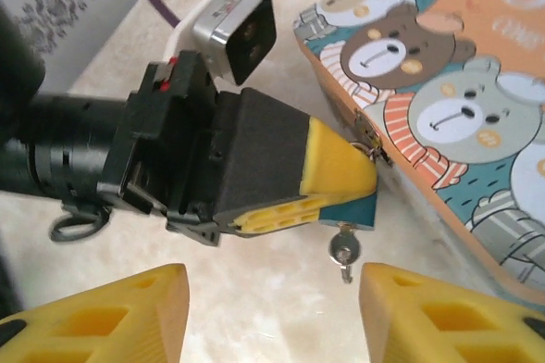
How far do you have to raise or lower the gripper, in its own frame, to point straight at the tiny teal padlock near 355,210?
In the gripper's frame, the vertical correction needed to align with the tiny teal padlock near 355,210 is 2.3 centimeters down.
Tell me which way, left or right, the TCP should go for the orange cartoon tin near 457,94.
Right, judging by the image.
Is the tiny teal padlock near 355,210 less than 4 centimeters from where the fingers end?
No
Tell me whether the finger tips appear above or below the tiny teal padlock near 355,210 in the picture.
In the picture, the finger tips are below the tiny teal padlock near 355,210.
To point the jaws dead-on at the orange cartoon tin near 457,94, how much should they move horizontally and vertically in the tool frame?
Go 7.3 centimeters to the right and 2.8 centimeters up.
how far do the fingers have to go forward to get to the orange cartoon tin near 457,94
Roughly 6.8 centimeters.
